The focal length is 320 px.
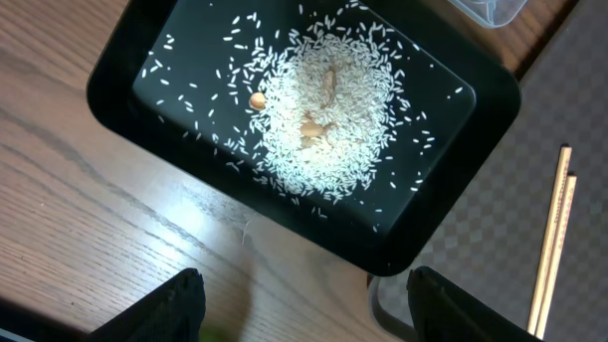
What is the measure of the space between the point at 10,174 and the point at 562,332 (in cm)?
55.2

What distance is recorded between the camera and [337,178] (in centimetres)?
28.1

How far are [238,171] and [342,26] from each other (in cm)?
14.4

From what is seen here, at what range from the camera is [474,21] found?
0.877ft

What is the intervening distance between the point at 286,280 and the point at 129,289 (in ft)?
0.463

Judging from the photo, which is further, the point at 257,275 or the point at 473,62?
the point at 257,275

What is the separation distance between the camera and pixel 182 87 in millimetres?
252

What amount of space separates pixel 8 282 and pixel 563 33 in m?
0.524

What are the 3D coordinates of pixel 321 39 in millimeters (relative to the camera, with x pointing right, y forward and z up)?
(14, 254, 104)

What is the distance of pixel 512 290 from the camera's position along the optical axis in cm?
32.8

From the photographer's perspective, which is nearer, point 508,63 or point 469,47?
point 469,47

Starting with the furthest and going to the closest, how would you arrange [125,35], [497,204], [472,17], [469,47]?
[497,204]
[472,17]
[469,47]
[125,35]

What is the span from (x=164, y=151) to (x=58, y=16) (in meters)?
0.126

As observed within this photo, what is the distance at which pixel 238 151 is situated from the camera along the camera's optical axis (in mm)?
267

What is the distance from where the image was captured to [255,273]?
0.979 feet

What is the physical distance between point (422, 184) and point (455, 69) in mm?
102

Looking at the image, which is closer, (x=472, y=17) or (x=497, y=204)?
(x=472, y=17)

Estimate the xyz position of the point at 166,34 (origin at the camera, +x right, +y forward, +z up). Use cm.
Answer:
(-10.4, 24.2, 10.3)

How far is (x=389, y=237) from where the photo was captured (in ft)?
0.972

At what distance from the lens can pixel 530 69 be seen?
278 mm

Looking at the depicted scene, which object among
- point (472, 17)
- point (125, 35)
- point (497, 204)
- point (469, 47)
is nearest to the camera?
point (125, 35)

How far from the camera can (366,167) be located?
0.282 m

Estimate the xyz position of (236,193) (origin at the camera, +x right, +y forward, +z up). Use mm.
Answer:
(-53, 254, -18)
